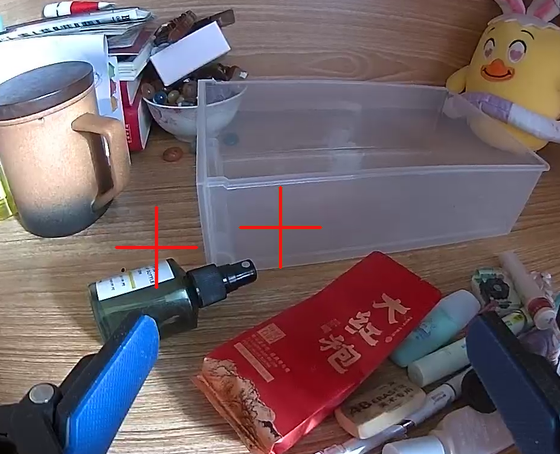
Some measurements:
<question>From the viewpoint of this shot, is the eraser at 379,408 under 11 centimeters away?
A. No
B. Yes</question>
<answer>A. No</answer>
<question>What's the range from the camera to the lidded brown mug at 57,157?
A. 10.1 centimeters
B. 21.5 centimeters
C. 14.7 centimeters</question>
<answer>B. 21.5 centimeters</answer>
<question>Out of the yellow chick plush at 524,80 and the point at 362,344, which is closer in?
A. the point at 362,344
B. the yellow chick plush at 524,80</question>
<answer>A. the point at 362,344</answer>
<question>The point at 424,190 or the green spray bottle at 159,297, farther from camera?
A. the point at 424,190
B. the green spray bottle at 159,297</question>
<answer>A. the point at 424,190</answer>
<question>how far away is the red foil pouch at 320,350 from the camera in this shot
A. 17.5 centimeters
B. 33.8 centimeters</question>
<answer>A. 17.5 centimeters</answer>
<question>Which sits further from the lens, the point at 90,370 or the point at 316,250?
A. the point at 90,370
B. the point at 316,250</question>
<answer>B. the point at 316,250</answer>
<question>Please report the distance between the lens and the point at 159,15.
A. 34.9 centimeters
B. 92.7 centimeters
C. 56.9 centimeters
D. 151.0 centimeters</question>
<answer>A. 34.9 centimeters</answer>
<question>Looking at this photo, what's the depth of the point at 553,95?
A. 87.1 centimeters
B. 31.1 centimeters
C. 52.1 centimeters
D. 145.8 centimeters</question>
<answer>B. 31.1 centimeters</answer>
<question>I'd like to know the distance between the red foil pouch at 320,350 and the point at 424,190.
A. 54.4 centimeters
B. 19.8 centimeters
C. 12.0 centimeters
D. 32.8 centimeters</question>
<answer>C. 12.0 centimeters</answer>
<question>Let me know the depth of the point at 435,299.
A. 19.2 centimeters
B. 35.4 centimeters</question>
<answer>A. 19.2 centimeters</answer>
